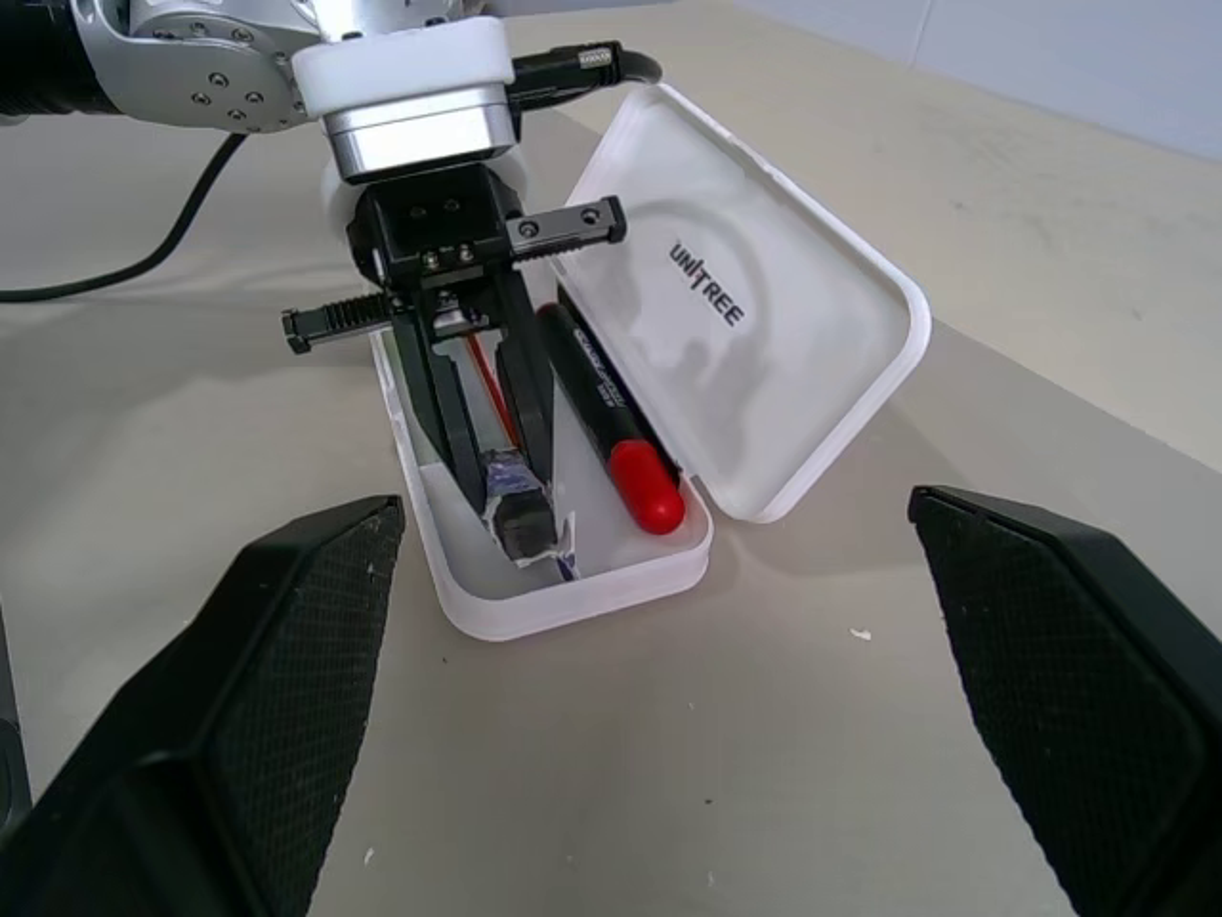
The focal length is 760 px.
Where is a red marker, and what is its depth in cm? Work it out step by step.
Location: (587, 377)
Endpoints: (586, 431), (633, 405)
Span in the image = √((633 − 586)² + (431 − 405)²) = 54 px
Real span ≈ 2.0 cm
Distance = focal length × real span / span in the image = 760 × 2.0 / 54 = 28.1 cm
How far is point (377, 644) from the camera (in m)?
0.092
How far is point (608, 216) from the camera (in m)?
0.219
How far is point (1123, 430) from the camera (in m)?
0.299
